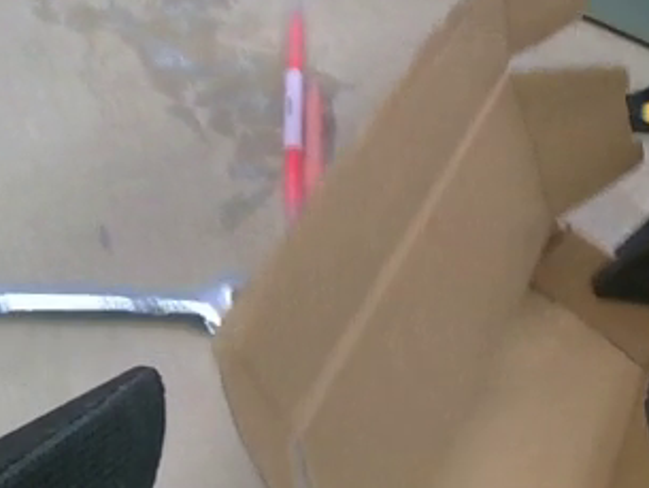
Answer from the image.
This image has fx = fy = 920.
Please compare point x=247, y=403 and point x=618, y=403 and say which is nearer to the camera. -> point x=247, y=403
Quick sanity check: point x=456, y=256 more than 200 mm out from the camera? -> yes
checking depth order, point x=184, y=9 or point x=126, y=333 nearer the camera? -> point x=126, y=333
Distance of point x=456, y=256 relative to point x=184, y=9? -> 231 mm
